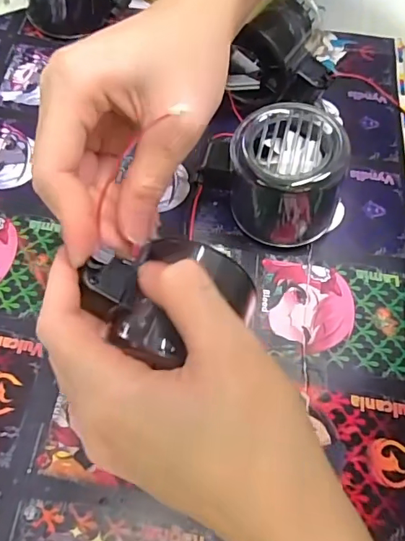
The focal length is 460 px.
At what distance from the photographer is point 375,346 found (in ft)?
0.80

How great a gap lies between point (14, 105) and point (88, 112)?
161 millimetres

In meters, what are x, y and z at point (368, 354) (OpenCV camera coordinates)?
(0.082, 0.040, 0.243)

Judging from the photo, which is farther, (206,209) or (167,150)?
(206,209)

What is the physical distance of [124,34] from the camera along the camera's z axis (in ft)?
0.56

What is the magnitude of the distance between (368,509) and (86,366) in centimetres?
14.5

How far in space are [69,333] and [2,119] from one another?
188 millimetres

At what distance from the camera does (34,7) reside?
31.1cm

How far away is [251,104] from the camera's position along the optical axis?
29.7cm

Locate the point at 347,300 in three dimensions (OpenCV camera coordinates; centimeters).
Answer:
(7.5, 1.4, 25.3)

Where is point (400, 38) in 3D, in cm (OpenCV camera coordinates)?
(14.4, -17.1, 33.3)

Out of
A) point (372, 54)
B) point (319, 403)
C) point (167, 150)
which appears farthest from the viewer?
point (372, 54)

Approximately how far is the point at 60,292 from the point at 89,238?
0.076ft

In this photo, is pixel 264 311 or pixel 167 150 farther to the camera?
pixel 264 311

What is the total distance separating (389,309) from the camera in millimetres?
254

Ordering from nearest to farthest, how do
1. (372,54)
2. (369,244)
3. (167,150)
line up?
(167,150) < (369,244) < (372,54)

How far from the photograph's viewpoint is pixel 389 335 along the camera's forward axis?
24.8 cm

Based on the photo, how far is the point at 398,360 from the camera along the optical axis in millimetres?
244

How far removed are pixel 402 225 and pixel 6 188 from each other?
23.2cm

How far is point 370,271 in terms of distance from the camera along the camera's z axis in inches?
10.28

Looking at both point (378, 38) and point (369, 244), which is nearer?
point (369, 244)

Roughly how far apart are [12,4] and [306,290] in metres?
0.30

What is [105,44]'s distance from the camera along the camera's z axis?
0.16m
